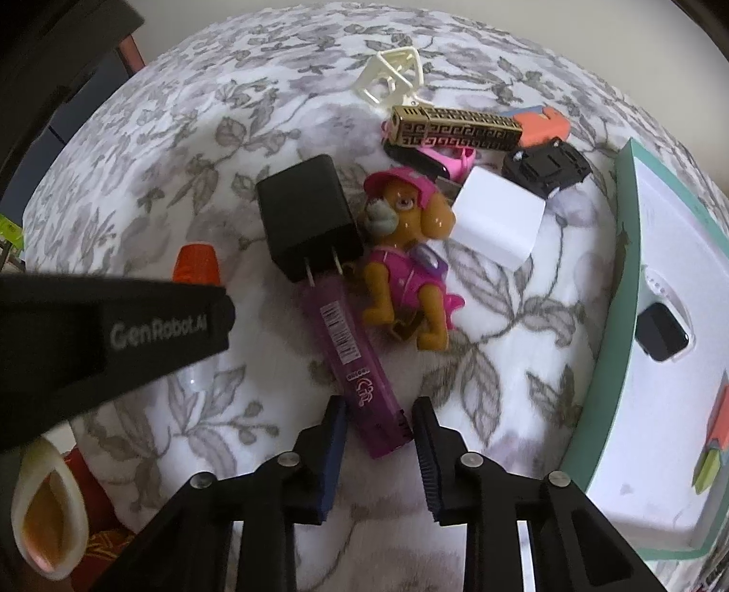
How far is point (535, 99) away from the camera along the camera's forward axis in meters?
0.198

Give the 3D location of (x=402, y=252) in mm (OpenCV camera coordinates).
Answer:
(16, -18, 122)

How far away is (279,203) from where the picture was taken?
0.414 ft

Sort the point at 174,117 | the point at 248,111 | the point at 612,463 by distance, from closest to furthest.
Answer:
the point at 612,463 < the point at 248,111 < the point at 174,117

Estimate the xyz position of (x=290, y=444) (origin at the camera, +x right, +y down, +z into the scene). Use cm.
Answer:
(-3.5, 6.7, 12.0)

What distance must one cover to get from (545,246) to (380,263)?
101mm

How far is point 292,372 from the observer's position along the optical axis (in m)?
0.131

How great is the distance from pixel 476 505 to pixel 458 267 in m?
0.112

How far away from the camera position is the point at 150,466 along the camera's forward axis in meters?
0.116

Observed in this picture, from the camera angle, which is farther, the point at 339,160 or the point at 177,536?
the point at 339,160

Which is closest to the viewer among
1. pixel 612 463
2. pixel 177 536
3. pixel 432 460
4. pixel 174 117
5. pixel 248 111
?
pixel 177 536

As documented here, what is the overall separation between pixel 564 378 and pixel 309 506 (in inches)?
5.17

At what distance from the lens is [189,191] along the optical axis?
7.05 inches

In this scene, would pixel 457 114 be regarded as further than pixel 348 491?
Yes

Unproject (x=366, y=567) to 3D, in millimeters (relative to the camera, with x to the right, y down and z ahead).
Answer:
(-1, 127, 95)

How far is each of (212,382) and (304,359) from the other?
5.2cm

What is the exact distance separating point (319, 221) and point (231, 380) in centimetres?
8.7

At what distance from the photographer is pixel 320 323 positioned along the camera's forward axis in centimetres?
12.4

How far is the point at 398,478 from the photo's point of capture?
11.1cm

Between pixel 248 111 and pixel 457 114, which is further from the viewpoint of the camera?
pixel 248 111

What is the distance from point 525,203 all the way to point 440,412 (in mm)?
109

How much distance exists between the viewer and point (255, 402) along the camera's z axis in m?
0.127

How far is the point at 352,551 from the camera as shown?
0.099 m
